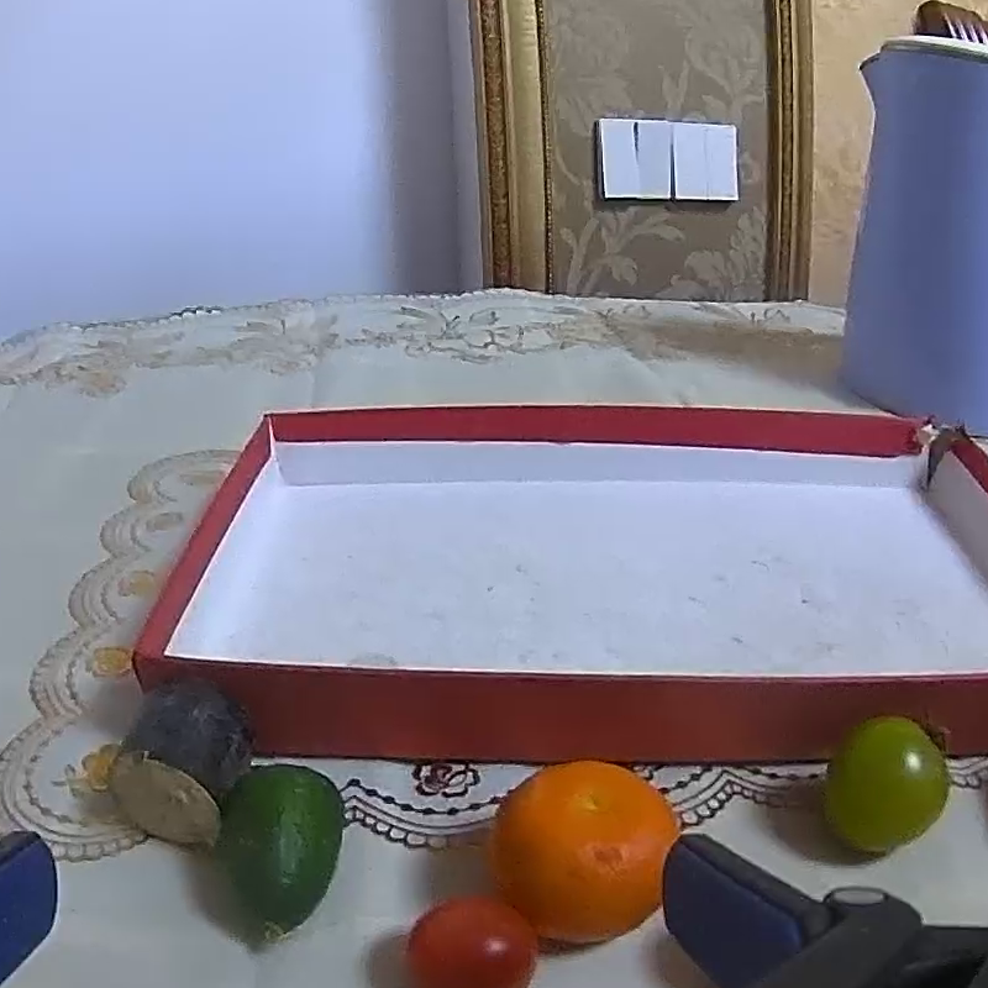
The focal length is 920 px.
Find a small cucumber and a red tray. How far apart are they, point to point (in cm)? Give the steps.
Small cucumber: pixel (279, 814), depth ≈ 20.3 cm
Red tray: pixel (458, 579), depth ≈ 32.7 cm
Difference in the image plane ≈ 7.8 cm
Depth difference = 32.7 - 20.3 = 12.4 cm
Straight-line distance = √(difference in the image plane² + depth difference²) = √(7.8² + 12.4²) = 14.6 cm
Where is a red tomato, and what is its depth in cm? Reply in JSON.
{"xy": [472, 954], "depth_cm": 17.6}
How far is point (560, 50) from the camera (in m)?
0.79
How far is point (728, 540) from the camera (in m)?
0.34
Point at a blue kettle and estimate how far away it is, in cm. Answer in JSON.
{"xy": [966, 322], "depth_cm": 41.1}
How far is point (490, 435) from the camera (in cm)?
38.4
